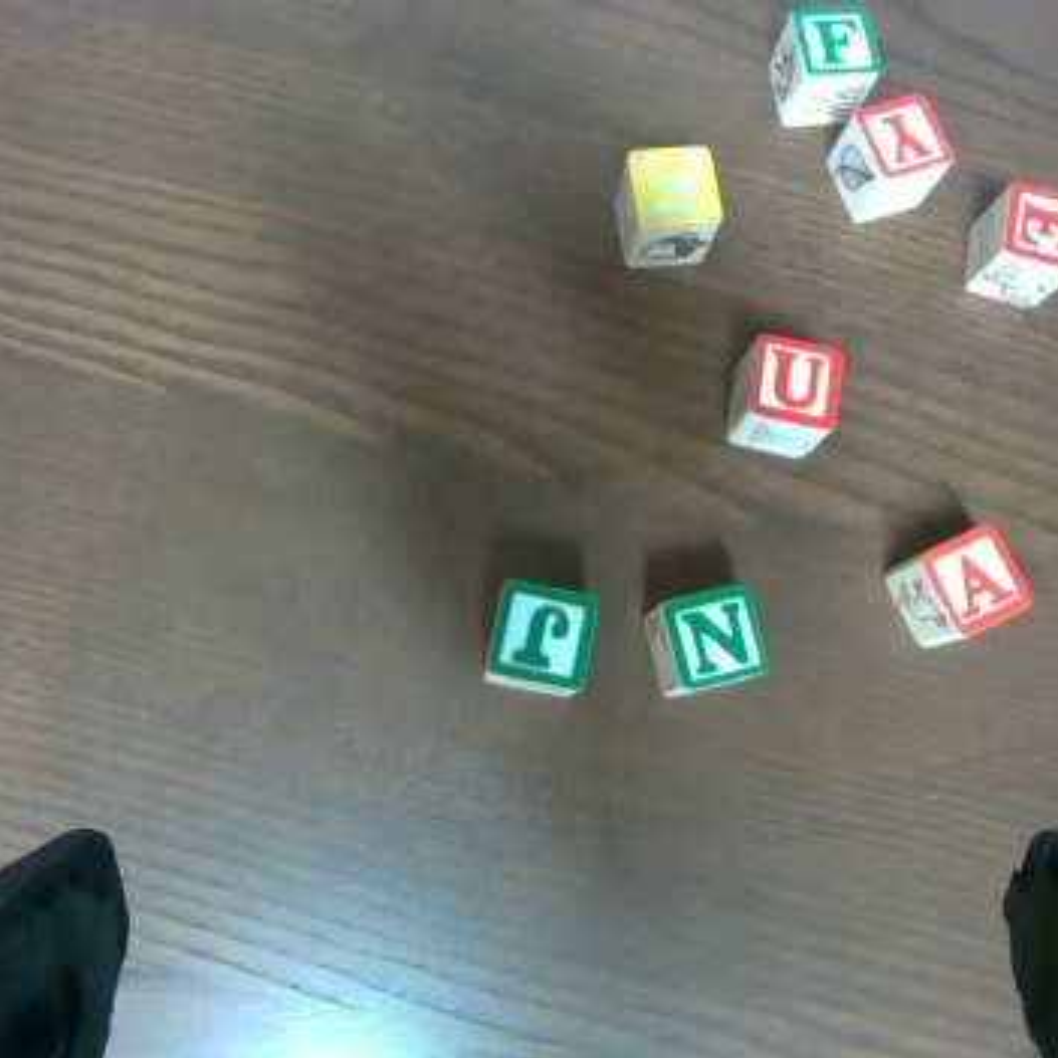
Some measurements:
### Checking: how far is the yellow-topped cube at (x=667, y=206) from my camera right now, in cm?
Depth: 34.6 cm.

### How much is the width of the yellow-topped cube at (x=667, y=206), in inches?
Just about 1.4 in.

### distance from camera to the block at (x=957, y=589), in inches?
Around 12.6 in.

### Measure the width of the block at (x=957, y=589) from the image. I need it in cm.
roughly 4.0 cm

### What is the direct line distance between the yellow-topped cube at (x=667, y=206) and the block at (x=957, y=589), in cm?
Looks like 16.5 cm.

